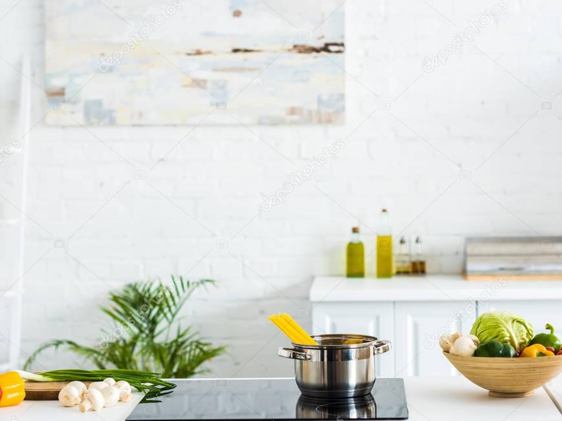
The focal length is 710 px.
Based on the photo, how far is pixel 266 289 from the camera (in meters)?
3.43

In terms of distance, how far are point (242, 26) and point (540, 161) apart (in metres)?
1.56

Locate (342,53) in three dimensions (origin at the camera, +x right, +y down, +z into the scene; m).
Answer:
(0.29, -0.75, 3.38)

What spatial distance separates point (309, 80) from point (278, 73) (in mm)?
149

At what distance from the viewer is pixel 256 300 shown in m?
3.44

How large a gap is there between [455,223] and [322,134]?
2.52ft

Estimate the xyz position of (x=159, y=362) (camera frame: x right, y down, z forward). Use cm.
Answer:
(-54, 68, 314)

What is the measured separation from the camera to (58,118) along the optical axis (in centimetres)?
343

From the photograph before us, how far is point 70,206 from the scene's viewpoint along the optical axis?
3449 millimetres

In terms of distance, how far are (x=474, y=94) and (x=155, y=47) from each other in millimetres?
1548

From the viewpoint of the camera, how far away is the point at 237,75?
3393mm

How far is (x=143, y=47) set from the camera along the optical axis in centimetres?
341

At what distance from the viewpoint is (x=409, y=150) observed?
11.2ft

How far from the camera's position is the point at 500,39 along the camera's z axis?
3.39 m

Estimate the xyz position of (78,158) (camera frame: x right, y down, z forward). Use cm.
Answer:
(-99, -25, 344)

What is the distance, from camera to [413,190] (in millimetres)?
3412

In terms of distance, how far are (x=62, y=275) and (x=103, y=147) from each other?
2.16ft

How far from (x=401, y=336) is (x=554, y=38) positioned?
5.35 ft
